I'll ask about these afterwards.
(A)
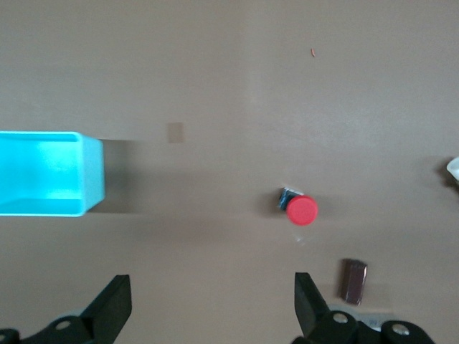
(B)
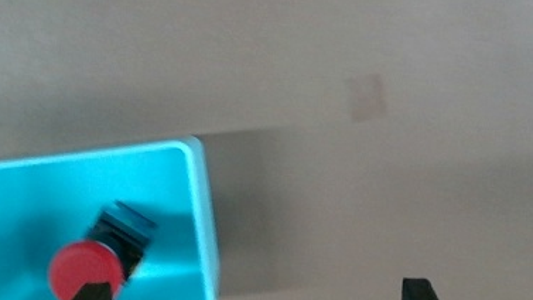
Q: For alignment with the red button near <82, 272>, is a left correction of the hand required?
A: Yes
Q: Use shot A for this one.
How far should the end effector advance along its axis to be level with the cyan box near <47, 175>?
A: Along the gripper's pointing direction, the cyan box near <47, 175> lies ahead of the fingertips by 25.9 cm.
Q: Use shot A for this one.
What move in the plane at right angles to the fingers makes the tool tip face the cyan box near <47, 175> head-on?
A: Lining the jaws up with the cyan box near <47, 175> requires a translation of 27.0 cm left and 3.9 cm up.
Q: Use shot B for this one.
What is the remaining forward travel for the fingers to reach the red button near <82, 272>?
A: The red button near <82, 272> lies ahead of the gripper tips, along the gripper axis, by 11.9 cm.
